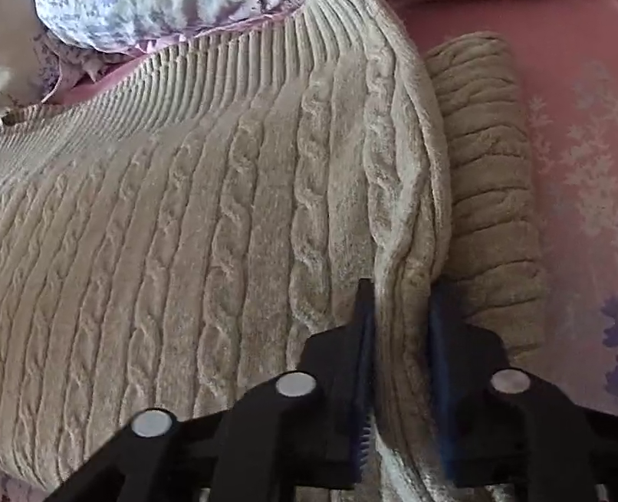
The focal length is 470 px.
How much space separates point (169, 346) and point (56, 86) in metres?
0.268

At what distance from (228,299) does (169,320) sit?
0.070 ft

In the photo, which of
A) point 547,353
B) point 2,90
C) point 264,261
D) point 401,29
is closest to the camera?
point 547,353

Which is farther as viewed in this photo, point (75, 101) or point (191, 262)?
point (75, 101)

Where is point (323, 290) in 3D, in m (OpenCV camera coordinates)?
(0.004, 0.011, 0.133)

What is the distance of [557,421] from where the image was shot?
2.58 inches

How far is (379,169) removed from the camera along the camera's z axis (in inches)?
5.56

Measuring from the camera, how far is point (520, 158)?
0.133 m

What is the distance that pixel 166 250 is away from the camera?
0.157m

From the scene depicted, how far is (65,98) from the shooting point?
0.315m

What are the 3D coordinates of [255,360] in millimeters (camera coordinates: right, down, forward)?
(-15, 30, 128)

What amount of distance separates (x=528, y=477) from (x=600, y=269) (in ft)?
0.295

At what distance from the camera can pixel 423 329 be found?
0.111 metres

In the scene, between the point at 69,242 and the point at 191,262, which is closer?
the point at 191,262

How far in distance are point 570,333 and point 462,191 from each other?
53 millimetres

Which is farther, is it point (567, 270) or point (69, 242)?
point (69, 242)

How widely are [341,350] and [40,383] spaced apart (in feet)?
0.394

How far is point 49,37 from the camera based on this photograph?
0.283m

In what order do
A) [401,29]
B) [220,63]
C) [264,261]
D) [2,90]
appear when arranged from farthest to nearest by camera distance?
[2,90] > [220,63] > [401,29] > [264,261]

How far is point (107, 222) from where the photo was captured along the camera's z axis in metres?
0.175

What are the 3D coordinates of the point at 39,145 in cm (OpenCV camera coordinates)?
(-18.7, -6.2, 27.8)

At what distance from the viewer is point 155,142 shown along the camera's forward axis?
202mm

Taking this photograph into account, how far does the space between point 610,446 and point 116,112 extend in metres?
0.280
